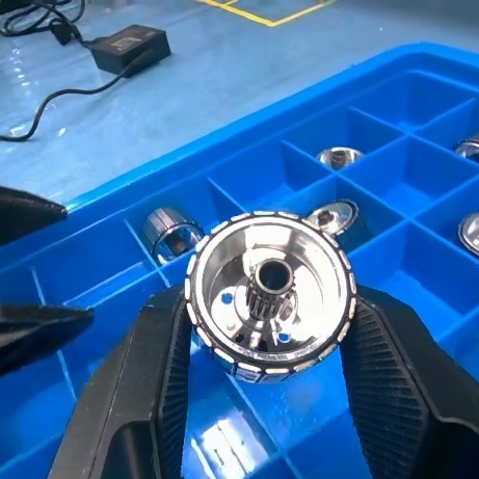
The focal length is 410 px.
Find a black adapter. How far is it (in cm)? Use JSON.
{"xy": [129, 47], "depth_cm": 46.3}
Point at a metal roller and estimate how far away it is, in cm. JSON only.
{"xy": [269, 296], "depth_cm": 8.8}
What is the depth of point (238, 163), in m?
0.248
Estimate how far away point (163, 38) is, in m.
0.484
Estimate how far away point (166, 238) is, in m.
0.221
